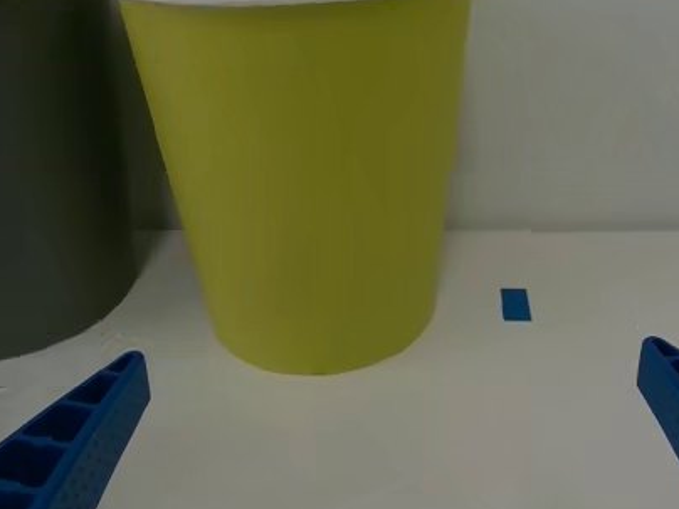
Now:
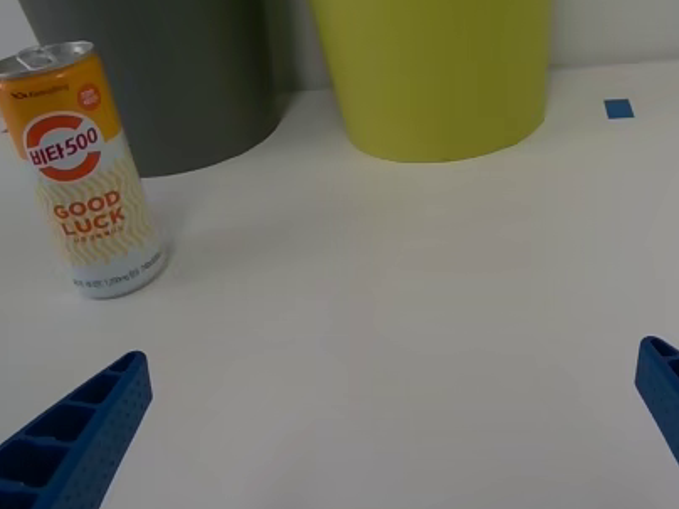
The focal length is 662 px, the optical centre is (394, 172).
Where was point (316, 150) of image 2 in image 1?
[173, 337]
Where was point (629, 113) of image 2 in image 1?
[526, 314]
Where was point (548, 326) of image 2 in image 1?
out of view
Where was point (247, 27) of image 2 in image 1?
[98, 191]
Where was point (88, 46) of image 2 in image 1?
out of view
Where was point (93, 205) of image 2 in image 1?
out of view
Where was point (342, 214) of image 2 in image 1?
[189, 458]
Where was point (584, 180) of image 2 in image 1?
[474, 420]
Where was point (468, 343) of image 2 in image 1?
out of view
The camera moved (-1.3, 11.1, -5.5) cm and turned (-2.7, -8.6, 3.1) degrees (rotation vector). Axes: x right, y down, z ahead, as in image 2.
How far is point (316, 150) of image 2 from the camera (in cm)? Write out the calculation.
In image 1: (173, 337)
Lens distortion: small
Without the rotation = (173, 337) rotated by (2.7, 8.6, -3.1) degrees = (288, 307)
Disparity in y = 307 - 150 = 157 px
Pixels from centre = 307 - 172 = 135 px
Depth = (focal length * move down - pixels from centre * move ahead) / disparity = (662 * 11.1 - 135 * (-5.5)) / 157 = (7348.2 - (-742.5)) / 157 = 8090.7 / 157 = 51.5 cm
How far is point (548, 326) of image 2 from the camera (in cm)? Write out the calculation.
In image 1: out of view, so can't triangulate
Depth by eye ≈ 30.0 cm
